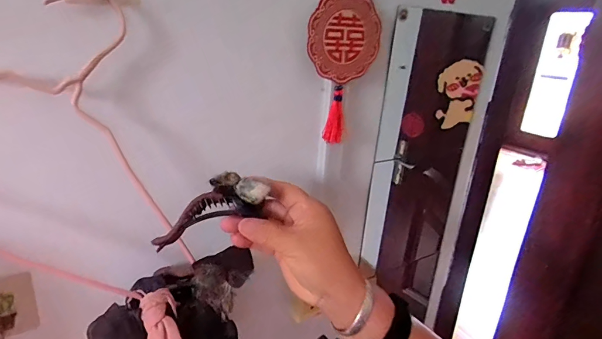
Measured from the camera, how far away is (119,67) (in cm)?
34.6

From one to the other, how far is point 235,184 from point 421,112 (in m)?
0.86

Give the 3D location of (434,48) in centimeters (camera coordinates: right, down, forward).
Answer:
(34.9, -31.6, 98.1)

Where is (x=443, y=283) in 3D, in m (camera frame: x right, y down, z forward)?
(0.268, 0.215, 0.708)

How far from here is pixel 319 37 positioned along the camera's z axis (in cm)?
41.2

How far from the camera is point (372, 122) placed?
1.660ft

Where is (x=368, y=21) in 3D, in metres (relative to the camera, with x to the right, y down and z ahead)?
(0.076, -0.167, 0.425)

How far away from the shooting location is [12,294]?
0.35 meters

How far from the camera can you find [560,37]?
34.44 inches

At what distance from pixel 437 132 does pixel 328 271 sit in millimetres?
858

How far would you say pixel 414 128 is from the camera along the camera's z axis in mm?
1143

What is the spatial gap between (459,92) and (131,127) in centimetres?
83.4

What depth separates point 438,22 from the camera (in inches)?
37.06

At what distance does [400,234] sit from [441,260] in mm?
615

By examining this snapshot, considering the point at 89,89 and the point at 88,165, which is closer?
the point at 89,89

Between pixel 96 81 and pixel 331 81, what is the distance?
9.59 inches

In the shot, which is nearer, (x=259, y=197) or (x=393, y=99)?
(x=259, y=197)

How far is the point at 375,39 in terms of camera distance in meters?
0.43

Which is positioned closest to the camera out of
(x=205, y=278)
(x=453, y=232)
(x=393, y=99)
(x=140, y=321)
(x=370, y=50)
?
(x=140, y=321)

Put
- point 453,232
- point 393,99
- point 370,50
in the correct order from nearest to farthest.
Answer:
point 370,50 < point 453,232 < point 393,99

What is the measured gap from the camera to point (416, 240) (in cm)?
128.2

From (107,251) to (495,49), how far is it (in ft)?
1.81

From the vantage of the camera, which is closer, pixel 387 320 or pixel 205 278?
pixel 387 320
